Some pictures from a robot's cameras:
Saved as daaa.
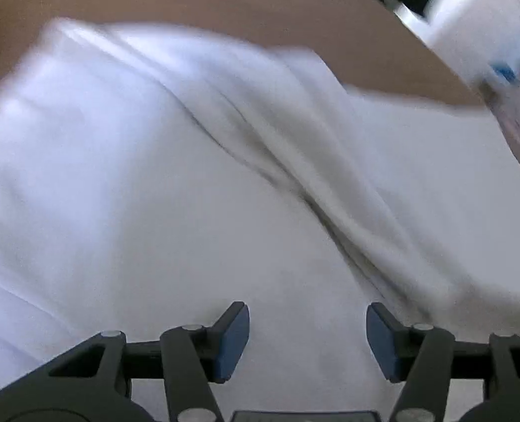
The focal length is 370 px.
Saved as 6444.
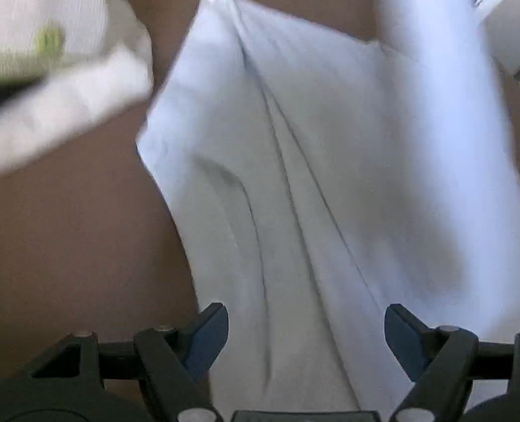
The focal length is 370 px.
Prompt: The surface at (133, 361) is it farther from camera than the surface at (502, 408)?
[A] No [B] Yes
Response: B

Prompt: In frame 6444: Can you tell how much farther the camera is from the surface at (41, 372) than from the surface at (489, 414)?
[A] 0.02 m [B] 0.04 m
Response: A

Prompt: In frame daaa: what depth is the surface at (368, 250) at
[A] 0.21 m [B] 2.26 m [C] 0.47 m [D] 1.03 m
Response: A

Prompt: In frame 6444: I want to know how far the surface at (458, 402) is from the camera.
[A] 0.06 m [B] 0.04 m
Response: A

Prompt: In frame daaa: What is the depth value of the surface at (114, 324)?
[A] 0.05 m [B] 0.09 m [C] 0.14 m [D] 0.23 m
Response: C

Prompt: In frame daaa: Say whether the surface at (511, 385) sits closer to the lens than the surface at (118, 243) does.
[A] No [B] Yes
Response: B

